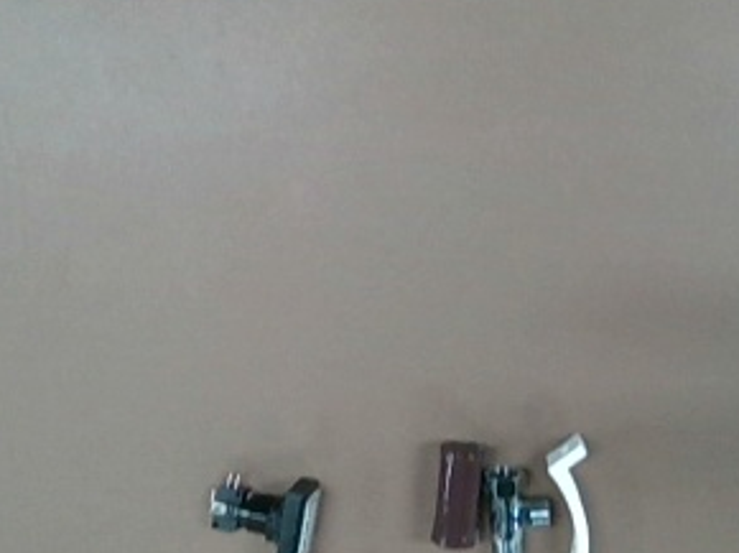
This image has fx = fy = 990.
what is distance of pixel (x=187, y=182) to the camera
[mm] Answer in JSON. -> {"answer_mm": 609}
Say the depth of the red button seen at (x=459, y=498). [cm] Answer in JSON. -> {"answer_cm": 60.0}
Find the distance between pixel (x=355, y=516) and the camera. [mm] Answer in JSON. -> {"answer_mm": 628}
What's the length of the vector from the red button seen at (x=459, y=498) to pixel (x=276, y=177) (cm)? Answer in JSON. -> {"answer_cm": 22.5}
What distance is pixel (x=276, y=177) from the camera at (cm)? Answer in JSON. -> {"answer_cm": 60.6}
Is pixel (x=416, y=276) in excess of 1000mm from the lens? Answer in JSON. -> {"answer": false}
